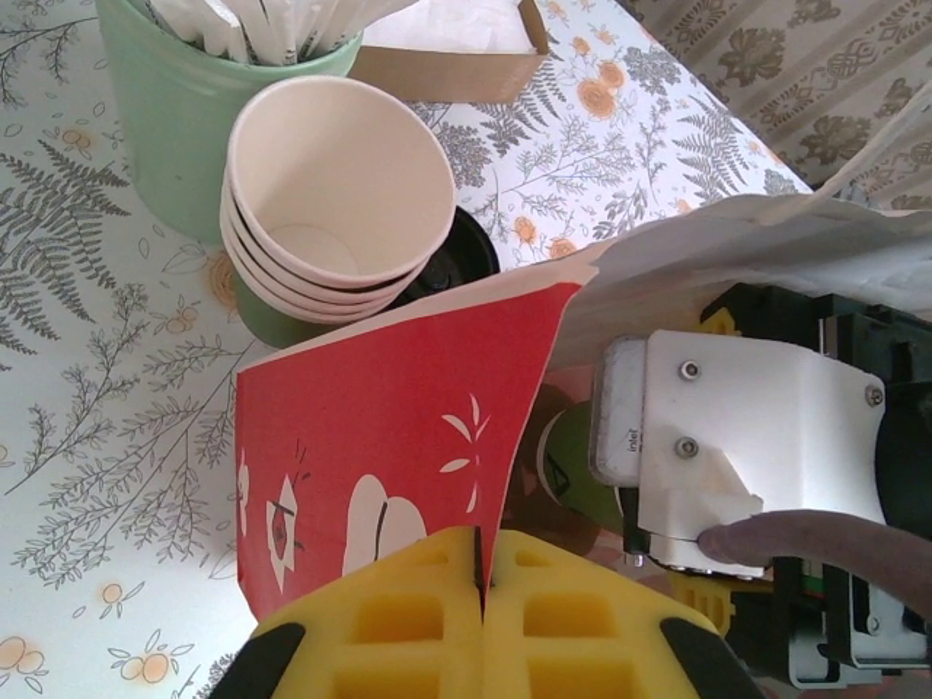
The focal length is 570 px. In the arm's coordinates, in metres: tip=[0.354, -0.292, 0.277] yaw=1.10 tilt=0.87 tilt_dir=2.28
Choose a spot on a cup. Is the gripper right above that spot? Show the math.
Cup: at (341, 178)
Going straight down, the gripper lands at: (291, 553)
Gap right in the image ≈ -0.005 m, after correcting for the viewing angle (in raw pixels, the point is right of the landing spot)
Gap up in the image ≈ 0.173 m
Image right, in the arm's axes = (cos(yaw), sin(yaw)) = (cos(1.10), sin(1.10)) = (0.454, 0.891)
Image up, in the arm's axes = (-sin(yaw), cos(yaw)) = (-0.891, 0.454)
Move = gap right × image right + gap up × image up = -0.005 × (0.454, 0.891) + 0.173 × (-0.891, 0.454) = (-0.156, 0.074) m
Target = tip + move = (0.354, -0.292) + (-0.156, 0.074) = (0.198, -0.218) m
Length of the move = √((-0.156)² + 0.074²) = 0.173 m
Lined up (within 0.02 m)? 0.173 ≥ 0.02, so no
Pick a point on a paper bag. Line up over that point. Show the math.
Paper bag: at (380, 428)
Going straight down, the gripper lands at: (291, 553)
Gap right in the image ≈ -0.010 m, after correcting for the viewing angle (in raw pixels, the point is right of the landing spot)
Gap up in the image ≈ 0.028 m
Image right, in the arm's axes = (cos(yaw), sin(yaw)) = (cos(1.10), sin(1.10)) = (0.454, 0.891)
Image up, in the arm's axes = (-sin(yaw), cos(yaw)) = (-0.891, 0.454)
Move = gap right × image right + gap up × image up = -0.010 × (0.454, 0.891) + 0.028 × (-0.891, 0.454) = (-0.029, 0.004) m
Target = tip + move = (0.354, -0.292) + (-0.029, 0.004) = (0.325, -0.288) m
Length of the move = √((-0.029)² + 0.004²) = 0.029 m
Lined up to begin with (within 0.02 m)? 0.029 ≥ 0.02, so no
